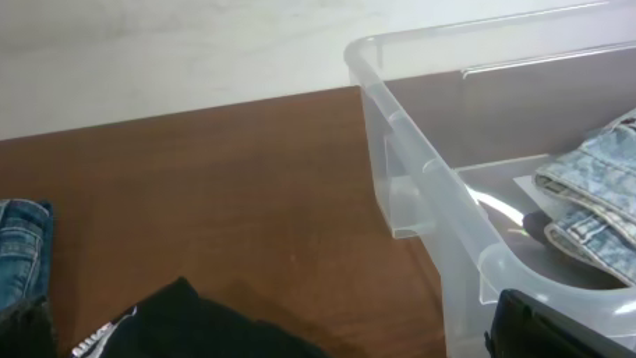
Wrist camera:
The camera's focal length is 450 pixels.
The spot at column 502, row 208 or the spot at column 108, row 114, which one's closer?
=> The spot at column 502, row 208.
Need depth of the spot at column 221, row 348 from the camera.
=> The spot at column 221, row 348 sits about 243 millimetres away.
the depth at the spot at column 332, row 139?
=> It's roughly 507 millimetres from the lens.
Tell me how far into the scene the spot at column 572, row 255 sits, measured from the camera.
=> 315 millimetres.
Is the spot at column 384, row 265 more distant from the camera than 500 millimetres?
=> No
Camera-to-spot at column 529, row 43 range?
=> About 361 millimetres.
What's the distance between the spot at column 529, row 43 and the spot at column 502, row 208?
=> approx 130 millimetres
